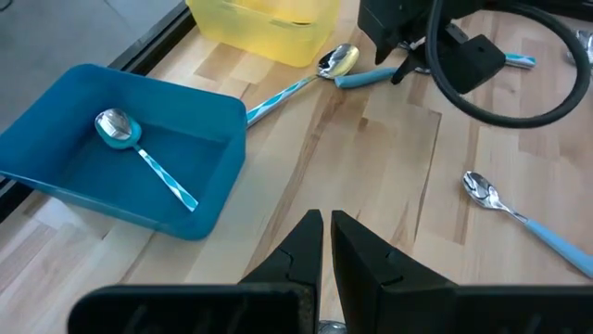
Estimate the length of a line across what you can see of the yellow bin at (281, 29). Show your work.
Real span ≈ 17.3 cm
Edge pixels: (202, 33), (329, 33)
Span in pixels = 329 − 202 = 127 px
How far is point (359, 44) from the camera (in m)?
0.418
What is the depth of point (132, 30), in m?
1.783
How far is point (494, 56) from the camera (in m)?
0.277
